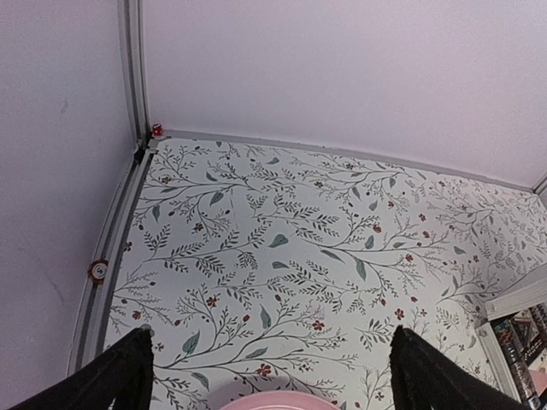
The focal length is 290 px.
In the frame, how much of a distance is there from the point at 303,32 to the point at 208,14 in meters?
0.15

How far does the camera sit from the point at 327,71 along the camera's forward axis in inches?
18.48

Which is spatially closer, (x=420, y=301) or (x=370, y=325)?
(x=370, y=325)

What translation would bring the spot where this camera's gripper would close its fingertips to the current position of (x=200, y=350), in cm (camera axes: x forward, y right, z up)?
(21.0, -8.3, -12.2)

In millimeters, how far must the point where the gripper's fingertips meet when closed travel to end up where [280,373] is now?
257

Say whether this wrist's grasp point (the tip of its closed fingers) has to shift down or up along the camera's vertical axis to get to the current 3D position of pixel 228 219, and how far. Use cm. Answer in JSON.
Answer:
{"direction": "up", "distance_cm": 2.4}

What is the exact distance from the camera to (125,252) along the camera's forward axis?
1.188 ft

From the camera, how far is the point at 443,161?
2.077 feet

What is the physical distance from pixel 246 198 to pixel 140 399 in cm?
38.9

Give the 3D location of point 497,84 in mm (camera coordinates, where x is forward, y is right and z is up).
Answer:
(457, 484, 248)

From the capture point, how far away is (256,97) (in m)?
0.51

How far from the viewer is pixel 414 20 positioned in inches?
15.01

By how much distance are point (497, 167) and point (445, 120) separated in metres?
0.29

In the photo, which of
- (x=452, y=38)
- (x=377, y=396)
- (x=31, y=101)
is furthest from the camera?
(x=452, y=38)

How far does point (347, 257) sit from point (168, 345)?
27.8cm

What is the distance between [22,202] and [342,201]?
1.512 ft

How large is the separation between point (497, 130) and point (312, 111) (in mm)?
476

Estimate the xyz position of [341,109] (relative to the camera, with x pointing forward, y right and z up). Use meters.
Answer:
(0.533, 0.136, 0.177)

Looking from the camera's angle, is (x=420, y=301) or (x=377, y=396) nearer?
(x=377, y=396)

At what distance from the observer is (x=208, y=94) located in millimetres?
501

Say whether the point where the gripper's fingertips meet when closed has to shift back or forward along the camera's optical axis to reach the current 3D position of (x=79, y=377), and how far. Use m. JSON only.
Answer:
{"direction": "back", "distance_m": 0.037}

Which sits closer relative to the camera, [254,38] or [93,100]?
[93,100]

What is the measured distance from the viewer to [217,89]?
493 millimetres

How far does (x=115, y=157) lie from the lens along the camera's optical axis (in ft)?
1.49

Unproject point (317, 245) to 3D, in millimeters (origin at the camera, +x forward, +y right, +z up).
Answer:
(426, 69, -66)

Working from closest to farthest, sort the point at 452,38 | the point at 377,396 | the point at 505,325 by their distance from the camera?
the point at 377,396, the point at 505,325, the point at 452,38

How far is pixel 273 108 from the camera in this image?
53.0cm
